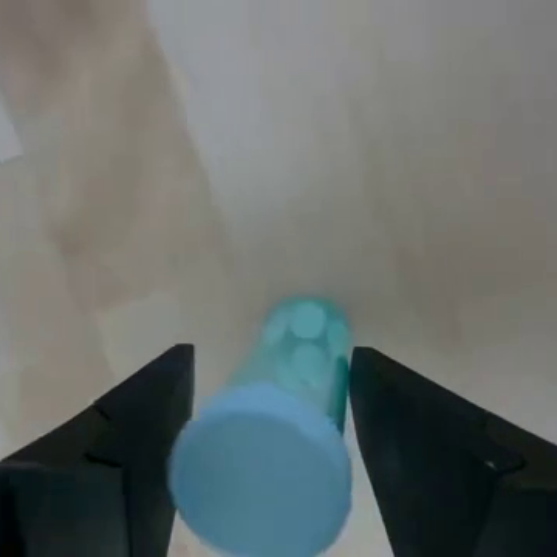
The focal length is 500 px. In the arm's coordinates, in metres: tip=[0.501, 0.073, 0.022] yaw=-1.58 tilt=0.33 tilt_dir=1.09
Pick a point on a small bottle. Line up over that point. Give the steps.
Small bottle: pixel (262, 463)
Where the gripper would land: (274, 370)
Offset right in the image ≈ 0.007 m (as if seen from straight overhead; perspective puts the point's pixel left of the landing spot)
Offset up in the image ≈ 0.001 m
Image right, in the arm's axes = (cos(yaw), sin(yaw)) = (cos(-1.58), sin(-1.58)) = (-0.009, -1.000)
Image up, in the arm's axes = (-sin(yaw), cos(yaw)) = (1.000, -0.009)
Move = offset right × image right + offset up × image up = 0.007 × (-0.009, -1.000) + 0.001 × (1.000, -0.009) = (0.001, -0.007) m
New position = tip + move = (0.501, 0.073) + (0.001, -0.007) = (0.502, 0.066) m
Distance to move = √(0.001² + (-0.007)²) = 0.007 m
Lined up before moving (within 0.02 m)? 0.007 < 0.02, so yes
